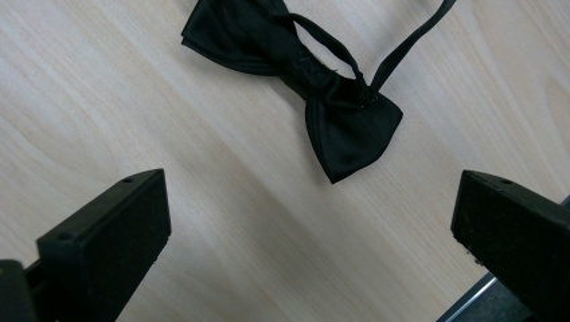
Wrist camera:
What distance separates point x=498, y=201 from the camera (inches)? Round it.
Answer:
3 inches
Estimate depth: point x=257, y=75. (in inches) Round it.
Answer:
5 inches
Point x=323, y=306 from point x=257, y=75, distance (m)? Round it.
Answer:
0.12 meters
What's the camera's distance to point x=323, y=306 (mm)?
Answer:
150 millimeters
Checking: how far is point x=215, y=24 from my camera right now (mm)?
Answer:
115 millimeters
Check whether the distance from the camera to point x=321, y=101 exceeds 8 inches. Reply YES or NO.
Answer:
NO
